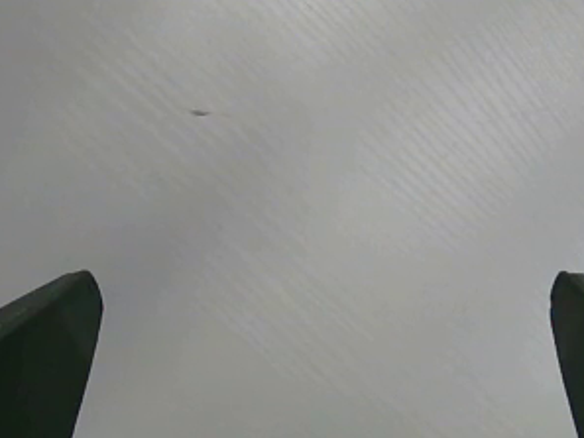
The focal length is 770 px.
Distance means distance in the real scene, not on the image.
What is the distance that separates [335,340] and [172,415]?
81mm

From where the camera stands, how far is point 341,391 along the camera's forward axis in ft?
1.20

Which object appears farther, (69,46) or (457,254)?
(457,254)

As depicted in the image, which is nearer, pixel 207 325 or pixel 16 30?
pixel 16 30

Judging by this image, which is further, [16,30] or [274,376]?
[274,376]

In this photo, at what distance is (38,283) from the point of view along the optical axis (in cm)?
33.0

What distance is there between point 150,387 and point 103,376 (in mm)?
21

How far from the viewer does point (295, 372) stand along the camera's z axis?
1.178 feet

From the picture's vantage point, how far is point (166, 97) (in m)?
0.32

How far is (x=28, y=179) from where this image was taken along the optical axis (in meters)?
0.32

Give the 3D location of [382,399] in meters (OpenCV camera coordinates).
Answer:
(0.044, 0.087, 0.370)

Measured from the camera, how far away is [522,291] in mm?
366

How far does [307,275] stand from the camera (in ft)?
1.14

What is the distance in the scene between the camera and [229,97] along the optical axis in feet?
1.05

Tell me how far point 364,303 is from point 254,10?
0.14m

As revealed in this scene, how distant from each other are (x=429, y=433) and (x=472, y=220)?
0.358ft

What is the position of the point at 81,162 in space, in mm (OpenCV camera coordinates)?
(-86, -23, 319)

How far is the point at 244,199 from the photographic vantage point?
33.4 cm

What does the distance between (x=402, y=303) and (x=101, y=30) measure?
0.18 metres

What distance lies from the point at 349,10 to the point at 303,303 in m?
0.13

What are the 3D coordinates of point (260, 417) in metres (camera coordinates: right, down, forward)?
(-0.014, 0.092, 0.363)
